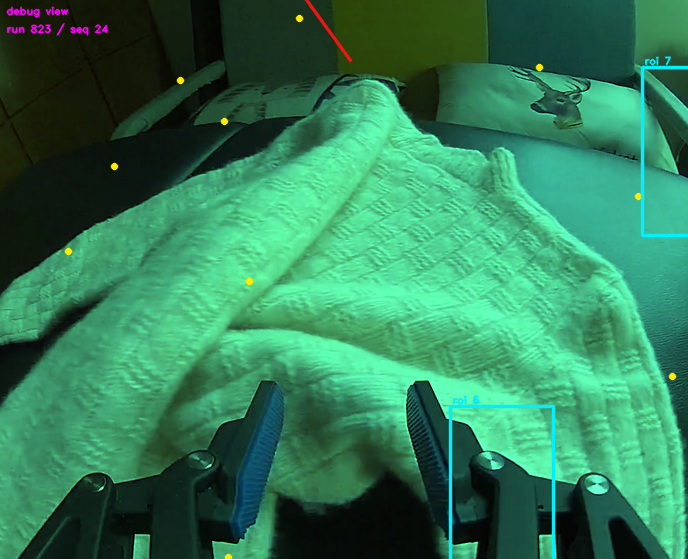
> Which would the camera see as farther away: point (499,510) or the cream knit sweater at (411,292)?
cream knit sweater at (411,292)
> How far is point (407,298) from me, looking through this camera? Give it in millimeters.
202
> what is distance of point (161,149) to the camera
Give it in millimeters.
479
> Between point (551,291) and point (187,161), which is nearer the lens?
point (551,291)
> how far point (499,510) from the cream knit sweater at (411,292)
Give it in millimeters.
154
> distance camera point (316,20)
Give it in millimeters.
778
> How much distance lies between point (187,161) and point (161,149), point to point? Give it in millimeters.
97
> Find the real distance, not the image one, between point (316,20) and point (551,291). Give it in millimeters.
911
